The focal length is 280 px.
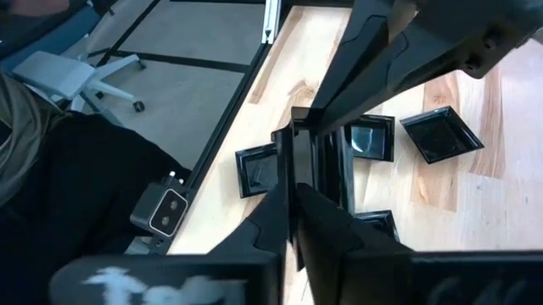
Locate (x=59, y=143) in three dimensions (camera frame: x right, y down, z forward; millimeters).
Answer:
(-475, -19, 620)

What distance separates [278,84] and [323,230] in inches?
14.08

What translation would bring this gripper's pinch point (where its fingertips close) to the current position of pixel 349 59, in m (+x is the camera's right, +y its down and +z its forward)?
(0.024, -0.058, 0.007)

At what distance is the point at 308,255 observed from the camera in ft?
0.288

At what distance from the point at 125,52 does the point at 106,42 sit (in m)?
0.300

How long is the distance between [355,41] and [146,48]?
2.343 metres

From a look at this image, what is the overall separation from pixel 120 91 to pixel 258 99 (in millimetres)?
1604

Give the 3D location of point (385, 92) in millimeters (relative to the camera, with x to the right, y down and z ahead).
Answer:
(47, -24, 111)

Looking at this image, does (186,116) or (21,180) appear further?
(186,116)

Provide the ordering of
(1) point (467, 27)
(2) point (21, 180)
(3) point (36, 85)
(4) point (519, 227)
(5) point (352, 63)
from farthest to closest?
(3) point (36, 85), (2) point (21, 180), (4) point (519, 227), (5) point (352, 63), (1) point (467, 27)

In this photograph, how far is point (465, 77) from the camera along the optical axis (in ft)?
1.171

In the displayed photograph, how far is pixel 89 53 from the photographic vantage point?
223.1 cm

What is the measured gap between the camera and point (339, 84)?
0.386ft

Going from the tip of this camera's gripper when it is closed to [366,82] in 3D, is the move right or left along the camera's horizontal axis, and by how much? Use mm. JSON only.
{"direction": "right", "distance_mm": 30}

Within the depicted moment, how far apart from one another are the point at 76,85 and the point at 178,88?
1156 millimetres

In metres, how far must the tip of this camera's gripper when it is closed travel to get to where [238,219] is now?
0.214

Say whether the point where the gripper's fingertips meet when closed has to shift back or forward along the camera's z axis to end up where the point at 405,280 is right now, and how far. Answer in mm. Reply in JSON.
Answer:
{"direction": "back", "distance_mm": 70}

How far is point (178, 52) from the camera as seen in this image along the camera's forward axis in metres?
2.002

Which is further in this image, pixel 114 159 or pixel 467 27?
pixel 114 159

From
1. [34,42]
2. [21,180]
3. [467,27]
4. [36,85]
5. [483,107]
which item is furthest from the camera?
[34,42]

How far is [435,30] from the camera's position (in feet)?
0.324

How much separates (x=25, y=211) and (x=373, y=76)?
70.9 centimetres

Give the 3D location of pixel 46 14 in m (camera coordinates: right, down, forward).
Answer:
(-1.055, -0.651, 1.293)

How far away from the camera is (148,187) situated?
0.286m

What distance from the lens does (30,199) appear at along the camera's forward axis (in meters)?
0.560

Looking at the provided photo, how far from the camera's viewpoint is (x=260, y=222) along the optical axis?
0.237 ft
